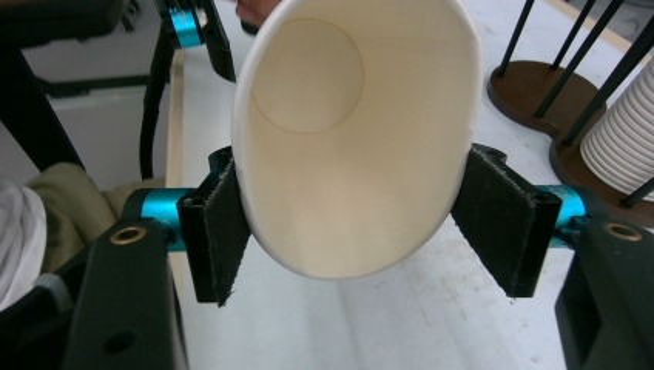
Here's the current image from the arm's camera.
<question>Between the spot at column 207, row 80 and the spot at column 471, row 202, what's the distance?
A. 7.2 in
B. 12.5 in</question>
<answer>B</answer>
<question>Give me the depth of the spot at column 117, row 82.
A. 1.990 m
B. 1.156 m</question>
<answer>B</answer>
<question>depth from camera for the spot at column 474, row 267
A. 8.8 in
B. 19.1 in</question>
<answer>A</answer>
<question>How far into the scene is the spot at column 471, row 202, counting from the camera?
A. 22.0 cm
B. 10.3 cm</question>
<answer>B</answer>
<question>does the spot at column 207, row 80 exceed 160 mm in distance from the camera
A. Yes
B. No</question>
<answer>A</answer>
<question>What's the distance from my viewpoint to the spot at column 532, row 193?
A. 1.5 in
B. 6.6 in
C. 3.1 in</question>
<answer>C</answer>
